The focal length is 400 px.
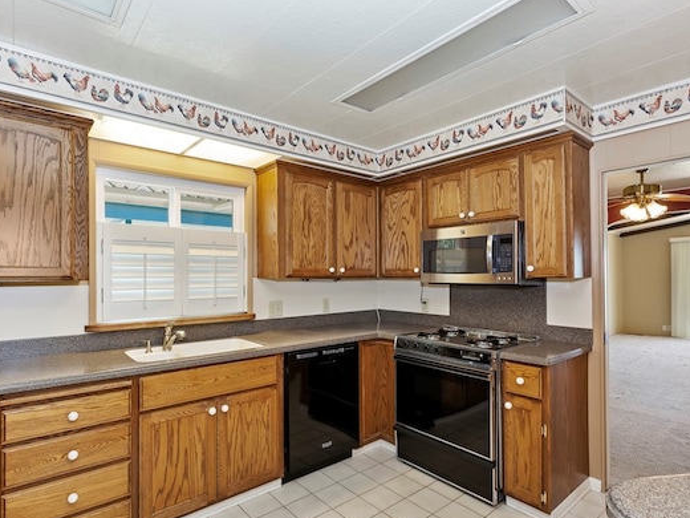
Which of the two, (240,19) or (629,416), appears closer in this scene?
(240,19)

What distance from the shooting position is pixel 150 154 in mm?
2635

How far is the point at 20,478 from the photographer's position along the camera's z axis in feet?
5.53

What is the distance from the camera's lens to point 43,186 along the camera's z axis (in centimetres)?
194

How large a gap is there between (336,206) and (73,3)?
209 cm

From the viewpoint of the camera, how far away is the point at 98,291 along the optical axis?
2.41 metres

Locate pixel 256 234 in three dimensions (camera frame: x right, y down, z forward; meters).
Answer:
(-0.70, -0.19, 3.13)

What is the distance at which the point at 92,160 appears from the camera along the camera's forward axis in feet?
7.90

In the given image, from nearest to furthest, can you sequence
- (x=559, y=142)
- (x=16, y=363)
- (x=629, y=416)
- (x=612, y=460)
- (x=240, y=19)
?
(x=240, y=19) < (x=16, y=363) < (x=559, y=142) < (x=612, y=460) < (x=629, y=416)

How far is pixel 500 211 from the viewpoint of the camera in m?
2.76

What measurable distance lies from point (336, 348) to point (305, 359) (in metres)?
0.27

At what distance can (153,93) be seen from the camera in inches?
88.7

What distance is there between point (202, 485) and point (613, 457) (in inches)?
117

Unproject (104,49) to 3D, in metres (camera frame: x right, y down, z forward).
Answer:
(-1.15, -0.99, 1.88)

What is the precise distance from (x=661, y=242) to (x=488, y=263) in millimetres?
7857

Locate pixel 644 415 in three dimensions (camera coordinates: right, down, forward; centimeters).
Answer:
(295, 154, 398)

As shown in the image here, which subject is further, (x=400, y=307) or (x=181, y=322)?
(x=400, y=307)

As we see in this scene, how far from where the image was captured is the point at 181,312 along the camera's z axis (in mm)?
2760

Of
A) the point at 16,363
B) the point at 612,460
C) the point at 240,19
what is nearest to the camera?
the point at 240,19

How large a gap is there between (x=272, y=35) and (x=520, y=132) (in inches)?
64.4

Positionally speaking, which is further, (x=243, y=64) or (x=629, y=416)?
(x=629, y=416)

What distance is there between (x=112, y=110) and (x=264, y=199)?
118 centimetres

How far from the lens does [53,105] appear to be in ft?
6.48
